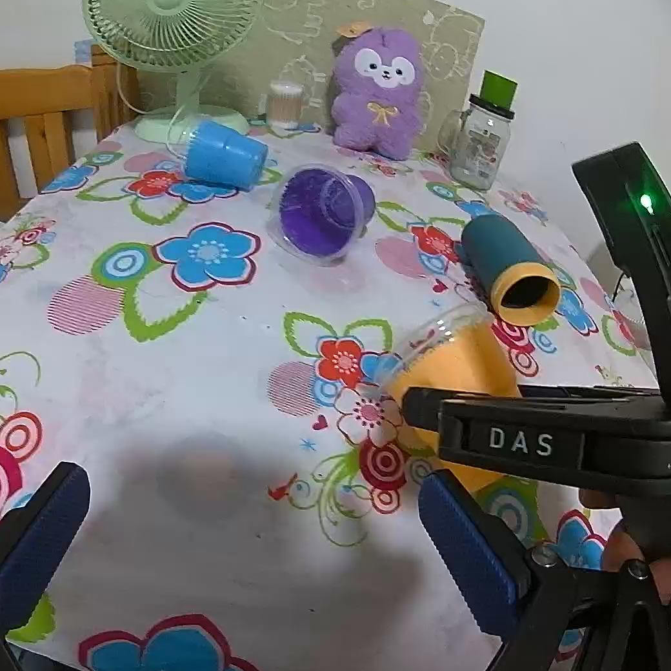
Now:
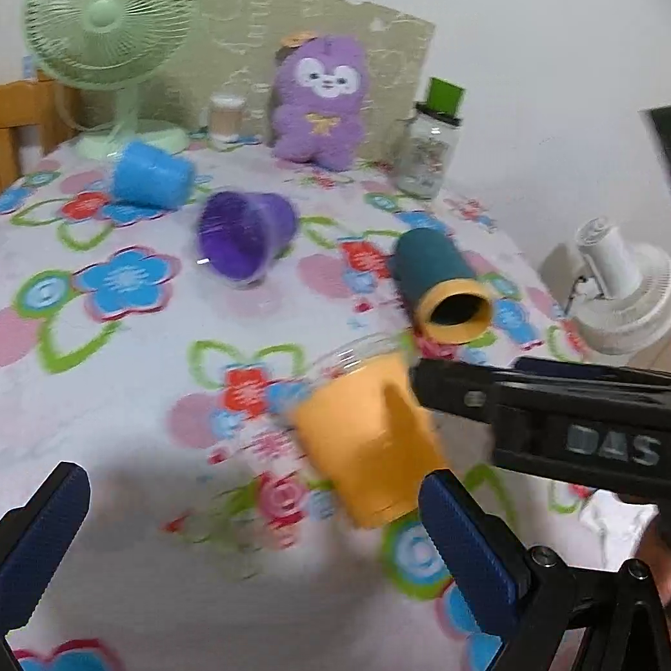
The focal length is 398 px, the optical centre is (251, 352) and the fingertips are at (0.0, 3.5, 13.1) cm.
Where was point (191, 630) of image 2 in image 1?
[300, 599]
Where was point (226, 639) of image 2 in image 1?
[335, 607]
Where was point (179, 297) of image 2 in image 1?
[264, 271]
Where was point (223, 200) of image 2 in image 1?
[307, 178]
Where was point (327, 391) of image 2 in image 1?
[417, 365]
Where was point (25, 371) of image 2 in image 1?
[109, 339]
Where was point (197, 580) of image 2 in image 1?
[304, 548]
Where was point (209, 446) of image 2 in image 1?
[310, 413]
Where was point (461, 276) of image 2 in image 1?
[530, 260]
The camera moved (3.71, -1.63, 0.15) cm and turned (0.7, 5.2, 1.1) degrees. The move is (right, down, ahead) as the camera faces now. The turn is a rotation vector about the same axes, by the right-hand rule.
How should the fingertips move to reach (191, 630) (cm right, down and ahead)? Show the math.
Same point in image 1: (300, 599)
Lens distortion: too large to triangulate
Depth by eye ≈ 14.8 cm
Right of the camera ≈ -2.7 cm
Down from the camera ≈ 12.7 cm
Offset = (right, down, depth) - fingertips = (-2.7, 12.7, 14.8) - (0.0, 3.5, 13.1) = (-2.7, 9.2, 1.7) cm
Is that point where the fingertips would close? no
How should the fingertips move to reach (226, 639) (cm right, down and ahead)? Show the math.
Same point in image 1: (335, 607)
Lens distortion: too large to triangulate
Depth by eye ≈ 14.7 cm
Right of the camera ≈ -1.1 cm
Down from the camera ≈ 13.1 cm
Offset = (right, down, depth) - fingertips = (-1.1, 13.1, 14.7) - (0.0, 3.5, 13.1) = (-1.1, 9.6, 1.6) cm
Is that point where the fingertips would close? no
